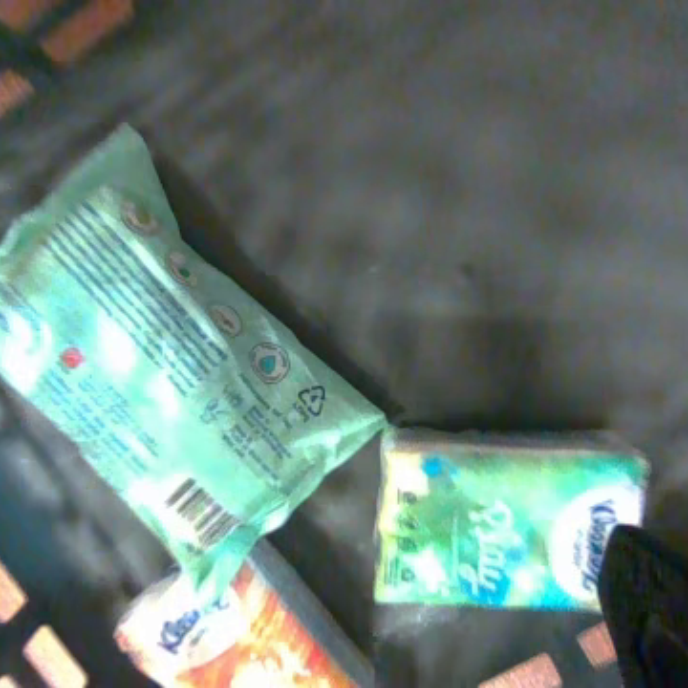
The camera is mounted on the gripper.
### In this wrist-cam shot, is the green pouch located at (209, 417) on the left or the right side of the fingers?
left

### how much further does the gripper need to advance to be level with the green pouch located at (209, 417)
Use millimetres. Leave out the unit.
87

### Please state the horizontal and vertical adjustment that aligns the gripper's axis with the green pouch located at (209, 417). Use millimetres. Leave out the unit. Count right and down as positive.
(-26, 29)

